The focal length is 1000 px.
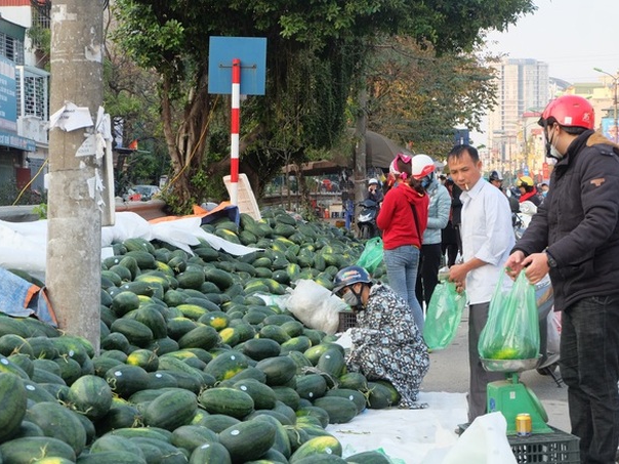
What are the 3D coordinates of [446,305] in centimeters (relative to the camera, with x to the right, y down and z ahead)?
(94, 51, 689)

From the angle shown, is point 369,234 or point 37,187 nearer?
point 369,234

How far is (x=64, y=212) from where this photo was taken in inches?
238

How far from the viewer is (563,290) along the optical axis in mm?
5000

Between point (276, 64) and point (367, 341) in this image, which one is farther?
point (276, 64)

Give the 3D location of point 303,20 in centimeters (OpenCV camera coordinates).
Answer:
(-10, -380, 1808)

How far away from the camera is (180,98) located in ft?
68.4

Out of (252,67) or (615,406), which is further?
(252,67)

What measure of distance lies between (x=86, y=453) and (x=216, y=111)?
54.5 feet

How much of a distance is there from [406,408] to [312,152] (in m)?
15.3

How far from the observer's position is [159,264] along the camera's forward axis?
9.78m

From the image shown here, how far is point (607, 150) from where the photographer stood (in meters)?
4.83

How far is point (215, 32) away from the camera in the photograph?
19146 mm

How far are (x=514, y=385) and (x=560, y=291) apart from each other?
1.73 feet

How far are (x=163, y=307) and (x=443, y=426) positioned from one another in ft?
7.58

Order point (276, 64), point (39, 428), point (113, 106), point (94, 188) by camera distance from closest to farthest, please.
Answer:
1. point (39, 428)
2. point (94, 188)
3. point (276, 64)
4. point (113, 106)

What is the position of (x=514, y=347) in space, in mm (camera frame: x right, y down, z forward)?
(1014, 571, 4946)

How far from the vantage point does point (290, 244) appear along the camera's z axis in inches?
537

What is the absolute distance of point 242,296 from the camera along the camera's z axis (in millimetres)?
9940

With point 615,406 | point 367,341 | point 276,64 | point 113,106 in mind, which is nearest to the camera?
point 615,406

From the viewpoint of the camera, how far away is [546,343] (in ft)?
26.4

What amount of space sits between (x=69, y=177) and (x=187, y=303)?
2652 millimetres

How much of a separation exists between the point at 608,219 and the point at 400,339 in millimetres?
3171
